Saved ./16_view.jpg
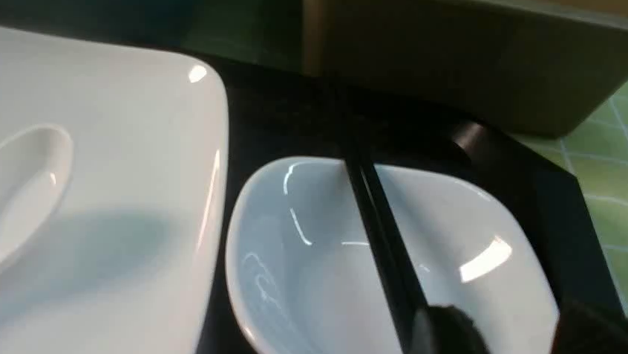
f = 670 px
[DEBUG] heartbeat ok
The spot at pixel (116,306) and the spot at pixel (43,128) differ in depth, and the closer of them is the spot at pixel (116,306).
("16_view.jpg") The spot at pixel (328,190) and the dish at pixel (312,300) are 2.0 inches apart.
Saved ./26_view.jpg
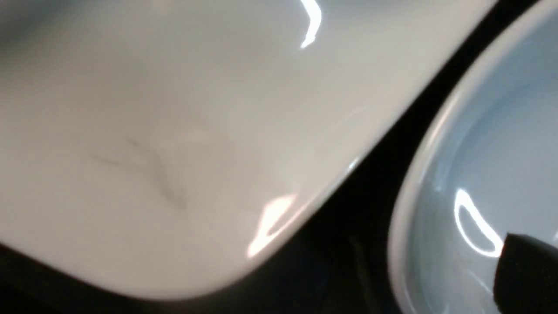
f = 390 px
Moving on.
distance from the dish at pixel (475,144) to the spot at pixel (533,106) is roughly 0.9 inches
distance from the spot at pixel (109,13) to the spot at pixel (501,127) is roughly 4.7 inches
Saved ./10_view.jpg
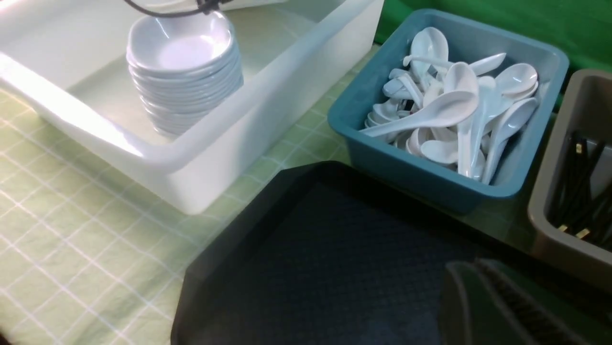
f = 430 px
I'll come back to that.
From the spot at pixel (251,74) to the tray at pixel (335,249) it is 14.3 inches.
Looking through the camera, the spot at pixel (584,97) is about 22.7 inches away.
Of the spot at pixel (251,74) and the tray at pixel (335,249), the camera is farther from the spot at pixel (251,74).
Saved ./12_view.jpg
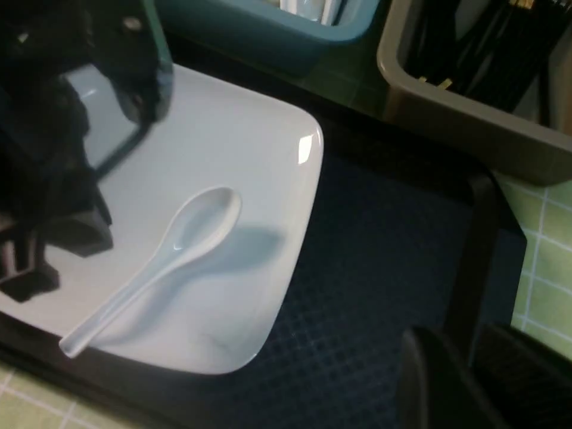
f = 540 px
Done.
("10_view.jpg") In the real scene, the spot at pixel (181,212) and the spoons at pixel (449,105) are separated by 13.7 inches, point to point.
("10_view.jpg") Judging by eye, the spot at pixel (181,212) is 21.0 inches from the camera.
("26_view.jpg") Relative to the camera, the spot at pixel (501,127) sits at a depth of 5.1 inches.
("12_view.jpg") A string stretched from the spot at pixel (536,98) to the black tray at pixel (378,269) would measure 9.7 inches.
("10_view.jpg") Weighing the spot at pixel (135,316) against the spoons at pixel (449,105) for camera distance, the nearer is the spot at pixel (135,316).
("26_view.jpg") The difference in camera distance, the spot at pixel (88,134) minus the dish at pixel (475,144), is -1.1 inches.
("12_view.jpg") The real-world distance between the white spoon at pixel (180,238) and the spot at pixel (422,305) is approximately 7.6 inches.
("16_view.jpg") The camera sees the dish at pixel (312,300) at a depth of 10.4 inches.
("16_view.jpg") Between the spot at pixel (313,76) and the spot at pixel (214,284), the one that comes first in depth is the spot at pixel (214,284).
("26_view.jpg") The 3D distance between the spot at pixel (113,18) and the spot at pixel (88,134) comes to 1.2 inches.
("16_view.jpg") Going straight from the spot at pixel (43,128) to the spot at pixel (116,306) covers 4.1 inches.
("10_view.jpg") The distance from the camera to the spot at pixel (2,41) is 23.0 inches.
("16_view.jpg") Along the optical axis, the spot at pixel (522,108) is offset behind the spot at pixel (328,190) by 4.1 inches.
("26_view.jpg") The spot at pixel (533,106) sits 5.1 inches from the camera.
